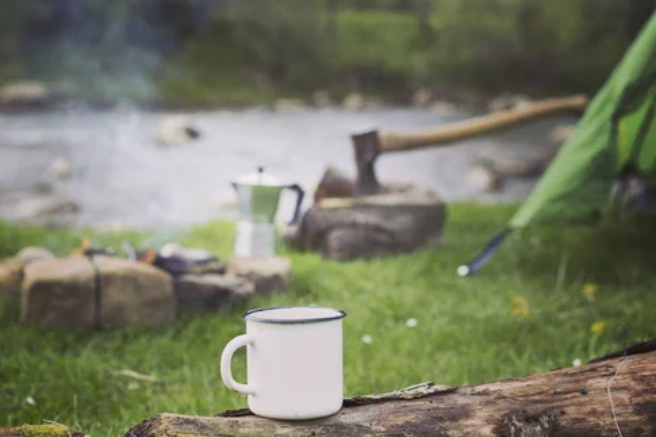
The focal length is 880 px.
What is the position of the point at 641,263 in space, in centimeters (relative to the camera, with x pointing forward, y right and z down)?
(378, 134, 19)

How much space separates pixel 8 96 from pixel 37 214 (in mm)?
626

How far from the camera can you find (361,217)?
400 cm

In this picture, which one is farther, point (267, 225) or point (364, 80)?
point (364, 80)

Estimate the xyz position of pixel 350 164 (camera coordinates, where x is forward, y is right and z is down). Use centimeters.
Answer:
(511, 13, -31)

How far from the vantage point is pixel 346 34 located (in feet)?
16.6

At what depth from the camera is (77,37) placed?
14.8 feet

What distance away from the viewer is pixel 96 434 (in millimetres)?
1894

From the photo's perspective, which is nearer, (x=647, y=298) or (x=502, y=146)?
(x=647, y=298)

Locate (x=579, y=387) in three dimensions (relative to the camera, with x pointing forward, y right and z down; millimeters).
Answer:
(1441, 410, 276)

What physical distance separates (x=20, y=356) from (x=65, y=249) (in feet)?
5.51

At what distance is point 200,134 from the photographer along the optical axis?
4.88 metres

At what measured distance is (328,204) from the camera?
4.03 metres

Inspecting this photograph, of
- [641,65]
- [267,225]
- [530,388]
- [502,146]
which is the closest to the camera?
[530,388]

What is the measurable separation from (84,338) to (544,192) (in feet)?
5.53

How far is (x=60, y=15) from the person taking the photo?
177 inches

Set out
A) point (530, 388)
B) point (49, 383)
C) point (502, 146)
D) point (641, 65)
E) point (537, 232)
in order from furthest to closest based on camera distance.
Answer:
point (502, 146)
point (537, 232)
point (641, 65)
point (49, 383)
point (530, 388)

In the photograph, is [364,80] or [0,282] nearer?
[0,282]

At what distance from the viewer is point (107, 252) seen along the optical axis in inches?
130

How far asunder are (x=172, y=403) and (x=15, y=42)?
2958 mm

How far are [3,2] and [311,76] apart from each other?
169cm

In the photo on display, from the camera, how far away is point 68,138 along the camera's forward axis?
463 centimetres

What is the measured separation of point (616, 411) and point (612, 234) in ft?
10.0
